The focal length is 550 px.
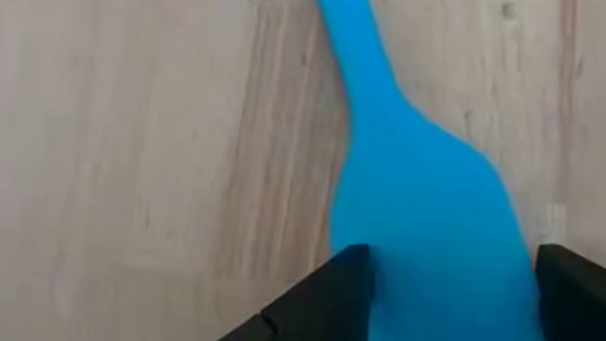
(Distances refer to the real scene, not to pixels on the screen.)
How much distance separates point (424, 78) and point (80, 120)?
7.1 centimetres

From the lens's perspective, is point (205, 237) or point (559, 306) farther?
point (205, 237)

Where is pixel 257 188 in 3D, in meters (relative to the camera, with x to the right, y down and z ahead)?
(-0.008, 0.004, 0.111)

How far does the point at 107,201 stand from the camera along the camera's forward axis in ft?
0.385

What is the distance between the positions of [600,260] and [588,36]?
0.045m

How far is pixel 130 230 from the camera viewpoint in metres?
0.115

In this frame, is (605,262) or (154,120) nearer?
(605,262)

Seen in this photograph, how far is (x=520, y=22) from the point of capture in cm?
10.5

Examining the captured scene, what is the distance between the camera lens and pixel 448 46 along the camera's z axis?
0.107m

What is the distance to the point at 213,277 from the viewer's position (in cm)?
11.1

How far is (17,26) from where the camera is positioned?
0.416 ft

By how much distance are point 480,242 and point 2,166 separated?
0.098m

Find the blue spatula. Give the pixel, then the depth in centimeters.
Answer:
(436, 247), 10.1 centimeters

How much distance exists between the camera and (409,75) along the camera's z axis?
108 mm

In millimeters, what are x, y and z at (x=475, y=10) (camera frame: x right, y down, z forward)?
(35, -33, 107)

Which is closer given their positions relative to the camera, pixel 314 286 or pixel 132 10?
pixel 314 286

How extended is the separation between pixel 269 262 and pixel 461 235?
3.8 centimetres

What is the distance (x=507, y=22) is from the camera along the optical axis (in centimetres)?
10.5
